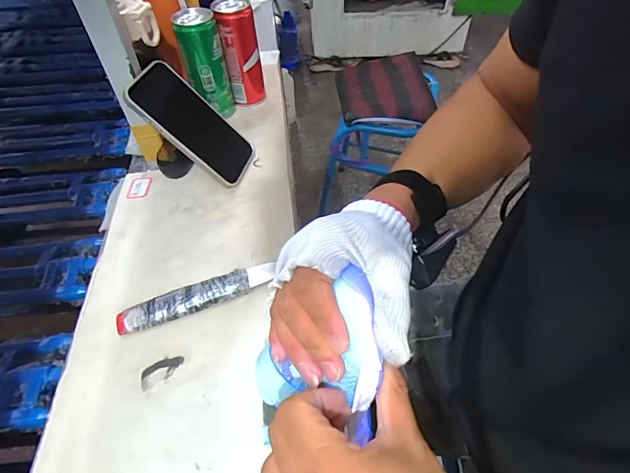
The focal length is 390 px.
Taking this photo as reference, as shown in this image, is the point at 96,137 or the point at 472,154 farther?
the point at 96,137

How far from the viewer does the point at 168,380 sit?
355mm

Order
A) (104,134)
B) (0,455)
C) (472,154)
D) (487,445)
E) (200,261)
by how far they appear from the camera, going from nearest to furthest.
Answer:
(487,445) < (472,154) < (200,261) < (0,455) < (104,134)

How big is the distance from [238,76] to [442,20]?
1.629 m

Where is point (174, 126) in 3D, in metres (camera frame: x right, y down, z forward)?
(-0.170, -0.135, 0.465)

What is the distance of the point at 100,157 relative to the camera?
649 mm

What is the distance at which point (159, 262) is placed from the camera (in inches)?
16.82

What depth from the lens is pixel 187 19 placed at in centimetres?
47.6

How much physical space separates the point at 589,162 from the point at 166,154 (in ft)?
1.522

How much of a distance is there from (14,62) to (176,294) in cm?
82.2

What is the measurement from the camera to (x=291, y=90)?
155.8cm

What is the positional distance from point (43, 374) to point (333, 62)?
6.034ft

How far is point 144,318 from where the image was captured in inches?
14.79

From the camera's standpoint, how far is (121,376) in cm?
35.6

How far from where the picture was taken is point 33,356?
17.47 inches

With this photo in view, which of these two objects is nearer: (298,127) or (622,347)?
(622,347)

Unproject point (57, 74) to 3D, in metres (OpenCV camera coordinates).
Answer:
(-0.546, -0.344, 0.804)

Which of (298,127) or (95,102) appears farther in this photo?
(298,127)

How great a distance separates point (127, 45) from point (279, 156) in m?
0.213

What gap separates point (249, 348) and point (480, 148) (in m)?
0.289

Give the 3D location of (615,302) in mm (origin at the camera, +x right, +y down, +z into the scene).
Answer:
(158, 34, 209)

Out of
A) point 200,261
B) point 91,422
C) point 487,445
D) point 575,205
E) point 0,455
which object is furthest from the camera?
point 0,455

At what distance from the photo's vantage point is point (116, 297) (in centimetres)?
40.3
